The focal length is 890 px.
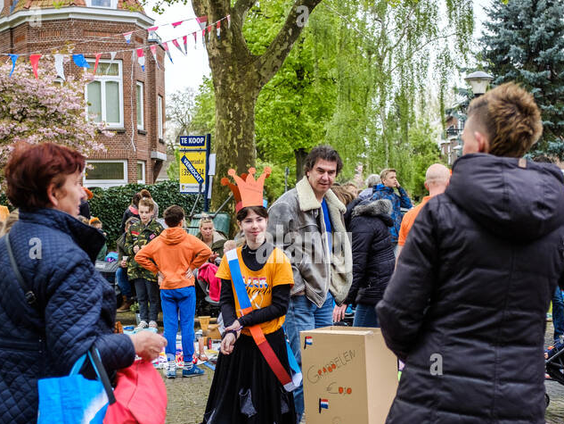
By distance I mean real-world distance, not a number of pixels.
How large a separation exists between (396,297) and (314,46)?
1129 inches

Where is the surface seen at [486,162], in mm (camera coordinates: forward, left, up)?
(2715, -619, 150)

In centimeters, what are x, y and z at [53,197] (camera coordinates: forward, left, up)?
(323, 82, 5)

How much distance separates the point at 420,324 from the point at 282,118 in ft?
124

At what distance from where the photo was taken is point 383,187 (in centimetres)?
1143

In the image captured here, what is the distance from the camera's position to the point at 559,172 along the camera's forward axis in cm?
265

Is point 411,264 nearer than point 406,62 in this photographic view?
Yes

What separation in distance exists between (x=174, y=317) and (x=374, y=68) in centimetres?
2032

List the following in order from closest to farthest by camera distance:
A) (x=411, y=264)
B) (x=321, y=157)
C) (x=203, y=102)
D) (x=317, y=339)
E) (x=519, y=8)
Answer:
1. (x=411, y=264)
2. (x=317, y=339)
3. (x=321, y=157)
4. (x=519, y=8)
5. (x=203, y=102)

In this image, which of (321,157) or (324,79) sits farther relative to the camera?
(324,79)

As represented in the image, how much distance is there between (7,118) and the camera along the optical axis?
3171cm

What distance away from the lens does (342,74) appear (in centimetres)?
3044

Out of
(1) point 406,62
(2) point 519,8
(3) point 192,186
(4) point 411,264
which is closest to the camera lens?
(4) point 411,264

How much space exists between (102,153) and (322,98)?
32.5 ft

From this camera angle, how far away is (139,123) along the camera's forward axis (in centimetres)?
3978

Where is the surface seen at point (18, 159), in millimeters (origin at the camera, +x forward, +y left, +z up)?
(3229, 937, 184)

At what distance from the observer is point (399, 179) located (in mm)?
29371

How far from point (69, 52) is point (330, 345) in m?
13.5

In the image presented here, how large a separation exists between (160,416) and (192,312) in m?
8.20

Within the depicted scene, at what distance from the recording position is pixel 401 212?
13.4m

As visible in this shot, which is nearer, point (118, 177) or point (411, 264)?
point (411, 264)

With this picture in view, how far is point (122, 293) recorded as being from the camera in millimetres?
14992

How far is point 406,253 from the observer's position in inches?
108
